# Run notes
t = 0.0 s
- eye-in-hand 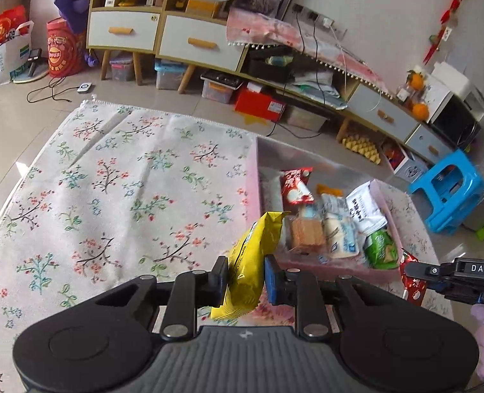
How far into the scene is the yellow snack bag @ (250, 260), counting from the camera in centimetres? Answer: It's roughly 12.2 centimetres from the lens.
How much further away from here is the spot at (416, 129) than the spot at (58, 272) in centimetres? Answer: About 67.6 centimetres.
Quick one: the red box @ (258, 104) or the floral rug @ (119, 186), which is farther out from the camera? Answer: Probably the red box.
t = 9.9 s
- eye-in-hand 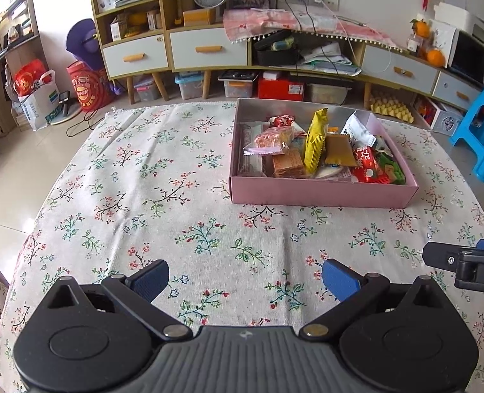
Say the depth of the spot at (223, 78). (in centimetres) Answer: It's 83.2 centimetres away.
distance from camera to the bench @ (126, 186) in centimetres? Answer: It's about 24.6 centimetres away.
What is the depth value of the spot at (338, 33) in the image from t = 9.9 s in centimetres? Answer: Close to 64.2 centimetres.
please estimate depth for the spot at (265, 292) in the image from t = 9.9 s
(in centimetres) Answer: Roughly 16.8 centimetres from the viewpoint.
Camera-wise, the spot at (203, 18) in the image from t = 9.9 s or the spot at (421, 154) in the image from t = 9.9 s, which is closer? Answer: The spot at (421, 154) in the image from t = 9.9 s is in front.
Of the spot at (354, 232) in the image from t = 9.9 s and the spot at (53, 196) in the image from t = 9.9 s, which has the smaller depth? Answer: The spot at (354, 232) in the image from t = 9.9 s is in front.
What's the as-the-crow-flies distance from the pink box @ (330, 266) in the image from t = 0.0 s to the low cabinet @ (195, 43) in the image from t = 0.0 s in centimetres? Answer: They're about 76.9 centimetres apart.
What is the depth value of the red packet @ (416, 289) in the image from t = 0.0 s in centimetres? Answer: Depth: 16.3 centimetres.
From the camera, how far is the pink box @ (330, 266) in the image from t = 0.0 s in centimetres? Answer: Roughly 18.7 centimetres from the viewpoint.
